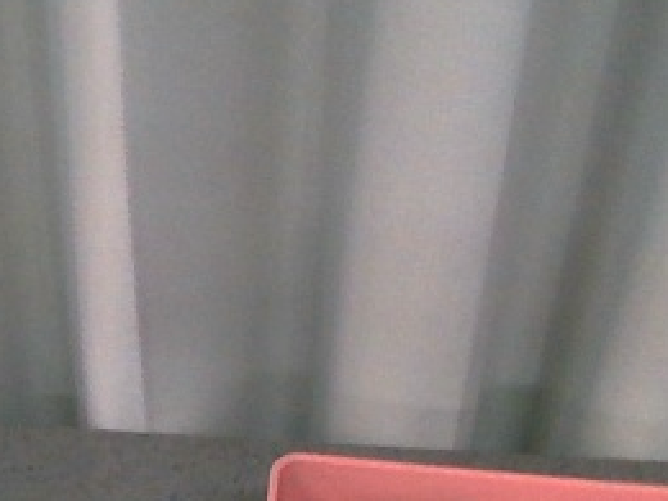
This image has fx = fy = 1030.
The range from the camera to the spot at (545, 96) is 554 millimetres.
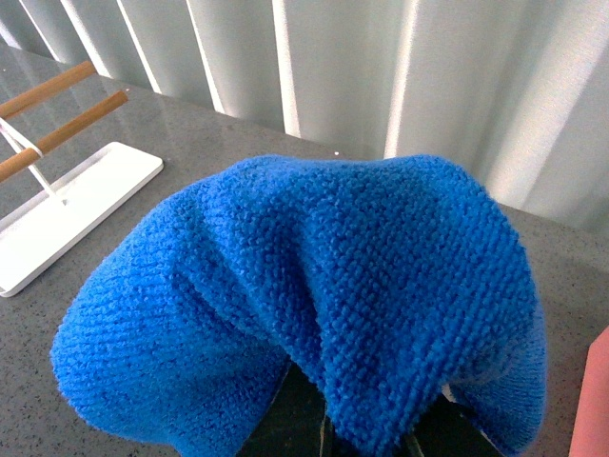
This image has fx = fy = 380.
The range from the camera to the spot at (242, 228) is 68 millimetres.
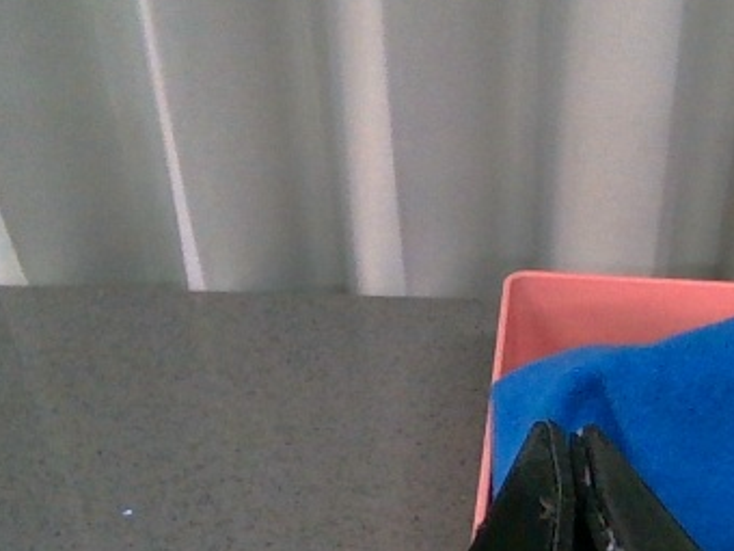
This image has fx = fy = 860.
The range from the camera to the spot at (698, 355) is 354 millimetres.
